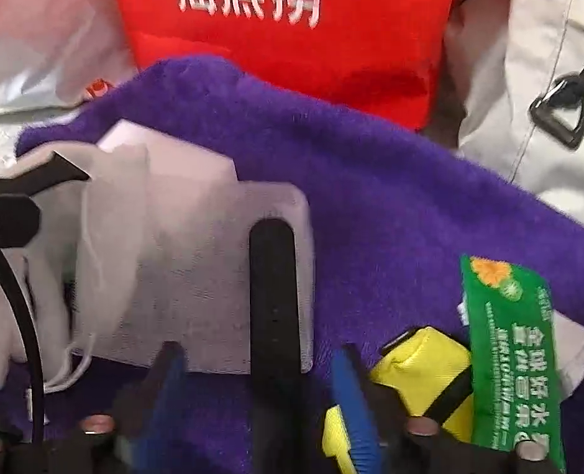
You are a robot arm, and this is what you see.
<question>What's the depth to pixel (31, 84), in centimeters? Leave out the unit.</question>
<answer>23.3</answer>
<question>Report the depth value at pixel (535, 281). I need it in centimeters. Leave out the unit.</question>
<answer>16.1</answer>
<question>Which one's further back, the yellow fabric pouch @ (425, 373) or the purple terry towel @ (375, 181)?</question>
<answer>purple terry towel</answer>
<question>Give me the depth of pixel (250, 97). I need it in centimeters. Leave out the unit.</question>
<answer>21.9</answer>
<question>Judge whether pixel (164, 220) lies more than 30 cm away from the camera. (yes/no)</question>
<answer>No.</answer>
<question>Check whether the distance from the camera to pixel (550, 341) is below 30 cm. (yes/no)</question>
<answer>Yes.</answer>
